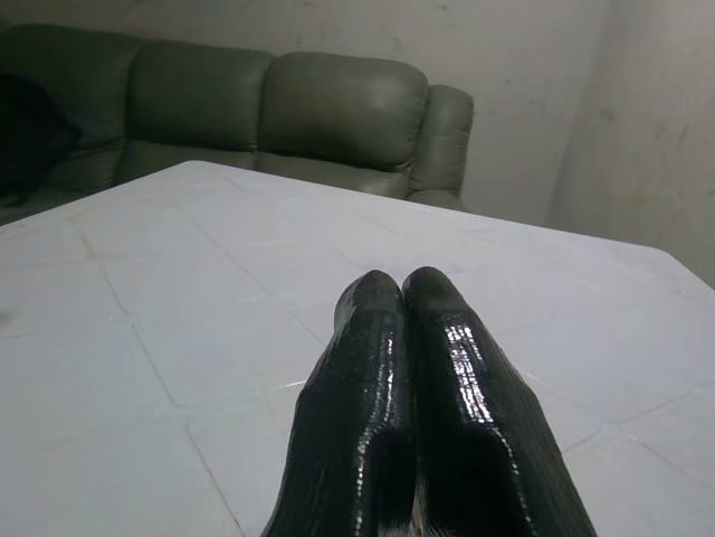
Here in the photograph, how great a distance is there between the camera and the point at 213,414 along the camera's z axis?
0.843 feet

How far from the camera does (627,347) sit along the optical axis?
38.6 centimetres

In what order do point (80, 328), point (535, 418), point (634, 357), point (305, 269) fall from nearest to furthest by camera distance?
point (535, 418)
point (80, 328)
point (634, 357)
point (305, 269)

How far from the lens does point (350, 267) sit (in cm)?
46.7

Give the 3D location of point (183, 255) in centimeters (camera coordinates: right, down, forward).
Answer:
(-16.4, -0.9, 44.2)

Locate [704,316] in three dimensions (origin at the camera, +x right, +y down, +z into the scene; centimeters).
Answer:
(36.6, 5.3, 47.2)

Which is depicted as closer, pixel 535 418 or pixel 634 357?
pixel 535 418

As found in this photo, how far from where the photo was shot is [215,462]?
0.743ft

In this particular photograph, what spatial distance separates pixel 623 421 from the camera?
29.4 cm

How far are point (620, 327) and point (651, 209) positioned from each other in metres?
0.674

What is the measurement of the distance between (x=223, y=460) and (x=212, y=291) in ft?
0.602

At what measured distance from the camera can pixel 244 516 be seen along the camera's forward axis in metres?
0.201

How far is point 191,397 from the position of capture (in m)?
0.267

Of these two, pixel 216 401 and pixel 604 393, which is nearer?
pixel 216 401

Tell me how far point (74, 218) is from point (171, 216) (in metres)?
0.099

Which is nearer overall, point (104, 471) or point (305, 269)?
point (104, 471)

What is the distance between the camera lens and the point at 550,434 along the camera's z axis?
0.064 m

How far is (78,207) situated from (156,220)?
98mm

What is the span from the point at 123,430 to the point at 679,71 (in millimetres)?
1177

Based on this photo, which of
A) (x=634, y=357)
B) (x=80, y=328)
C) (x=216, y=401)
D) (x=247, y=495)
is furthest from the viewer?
(x=634, y=357)

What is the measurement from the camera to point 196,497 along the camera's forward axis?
0.207 metres

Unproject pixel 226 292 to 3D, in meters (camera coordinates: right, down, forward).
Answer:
(-0.108, 0.024, 0.387)

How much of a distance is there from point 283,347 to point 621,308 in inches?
13.92
